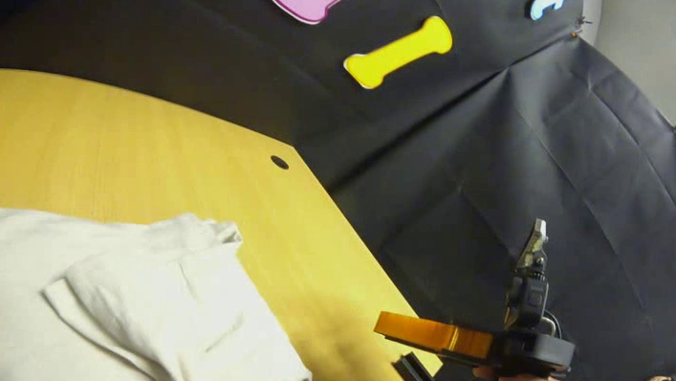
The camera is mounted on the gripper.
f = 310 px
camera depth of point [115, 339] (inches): 5.5
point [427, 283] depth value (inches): 36.9
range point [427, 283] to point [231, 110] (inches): 32.5
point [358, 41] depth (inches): 22.3
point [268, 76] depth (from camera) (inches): 22.9
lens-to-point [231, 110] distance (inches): 24.8
